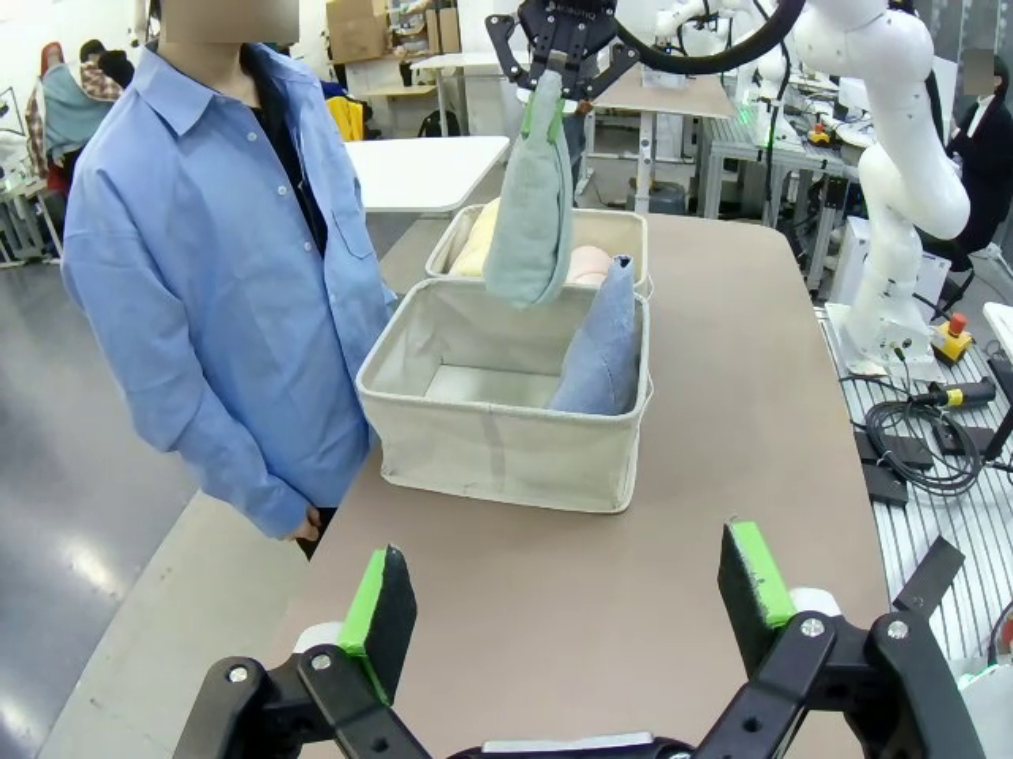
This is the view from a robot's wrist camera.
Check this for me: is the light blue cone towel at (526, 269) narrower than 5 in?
yes
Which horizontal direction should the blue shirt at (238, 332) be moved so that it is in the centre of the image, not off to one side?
right
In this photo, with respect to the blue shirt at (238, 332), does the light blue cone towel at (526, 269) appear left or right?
right
